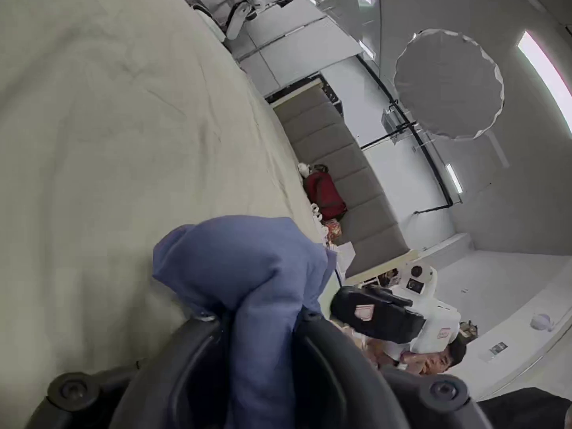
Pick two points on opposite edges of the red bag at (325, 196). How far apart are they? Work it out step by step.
Actual size: about 25.0 cm
Opposite edges: (312, 172), (337, 219)
Size in pixels = sqrt((337 - 312)^2 + (219 - 172)^2) = 53 px
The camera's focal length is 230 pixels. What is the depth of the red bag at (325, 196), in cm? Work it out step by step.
Distance = focal length * actual size / size in pixels = 230 * 25.0 / 53 = 108.5 cm
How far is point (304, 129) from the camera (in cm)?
125.8
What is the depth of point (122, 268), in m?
0.10
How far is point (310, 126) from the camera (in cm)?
124.6
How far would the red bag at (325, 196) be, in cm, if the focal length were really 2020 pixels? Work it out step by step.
Distance = focal length * actual size / size in pixels = 2020 * 25.0 / 53 = 952.8 cm
